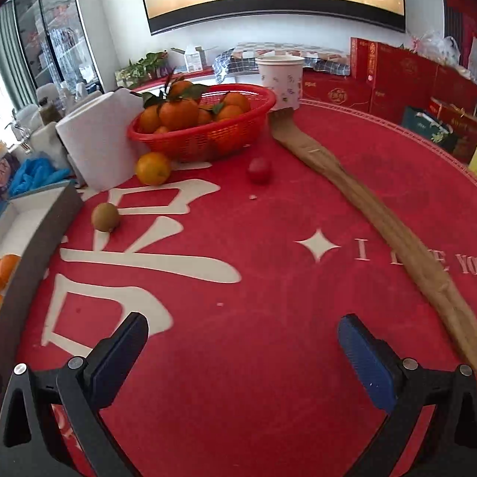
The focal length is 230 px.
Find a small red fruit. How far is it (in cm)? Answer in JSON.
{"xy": [259, 170], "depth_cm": 18.2}
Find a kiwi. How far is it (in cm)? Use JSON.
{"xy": [106, 216], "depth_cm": 17.0}
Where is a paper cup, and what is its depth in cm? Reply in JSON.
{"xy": [282, 82], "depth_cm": 25.2}
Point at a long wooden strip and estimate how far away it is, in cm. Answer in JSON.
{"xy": [388, 232], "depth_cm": 13.8}
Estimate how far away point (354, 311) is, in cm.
11.9
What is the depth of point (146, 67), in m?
1.24
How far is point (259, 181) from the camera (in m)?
0.19
